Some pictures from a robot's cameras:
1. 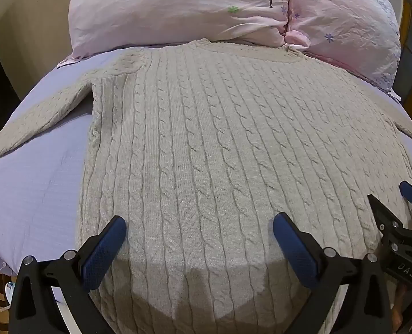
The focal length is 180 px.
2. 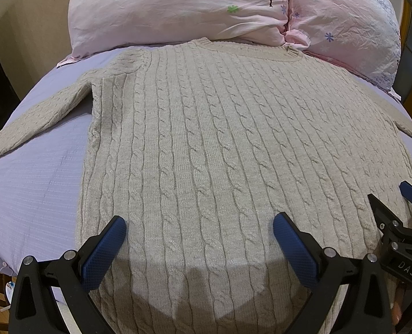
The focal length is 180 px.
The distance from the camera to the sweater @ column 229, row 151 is 14.2 centimeters.
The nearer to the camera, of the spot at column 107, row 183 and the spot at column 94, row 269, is the spot at column 94, row 269.
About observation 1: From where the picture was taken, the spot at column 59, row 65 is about 35.4 centimeters away.
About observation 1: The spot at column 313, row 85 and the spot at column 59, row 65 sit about 67.9 centimeters from each other.
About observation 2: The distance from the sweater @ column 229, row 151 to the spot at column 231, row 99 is 7.4 centimeters.
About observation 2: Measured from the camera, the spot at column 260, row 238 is 10.5 centimeters away.
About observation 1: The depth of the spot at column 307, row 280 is 6.1 centimeters.
